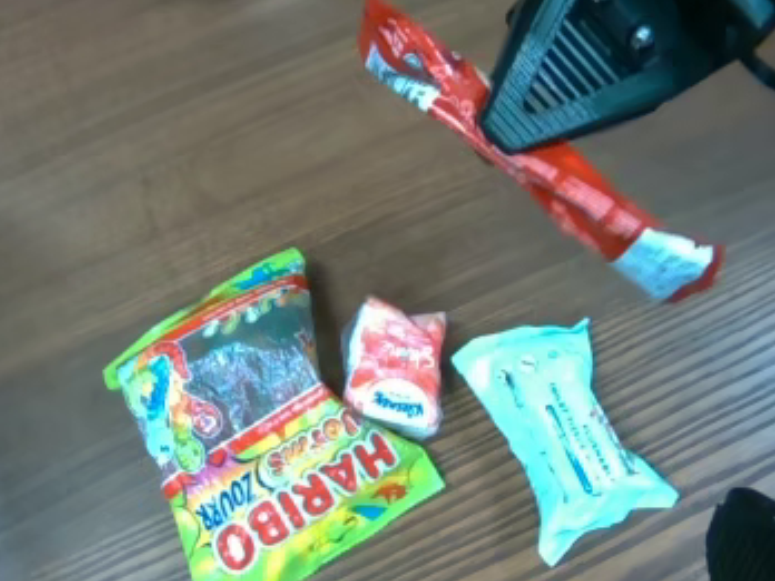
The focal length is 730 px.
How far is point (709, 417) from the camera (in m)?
0.422
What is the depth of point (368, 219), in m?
0.485
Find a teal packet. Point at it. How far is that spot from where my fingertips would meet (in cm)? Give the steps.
Where the fingertips would meet: pixel (346, 528), depth ≈ 9.5 cm
Teal packet: pixel (526, 363), depth ≈ 40.3 cm
Ahead = object depth − fingertip depth = 40.3 − 9.5 = 30.8 cm
Right of the fingertips ≈ 9.7 cm
Down from the fingertips ≈ 1.7 cm
Total distance = √(ahead² + right² + down²) = √(30.8² + 9.7² + 1.7²) = 32.3 cm
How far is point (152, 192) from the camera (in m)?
0.499
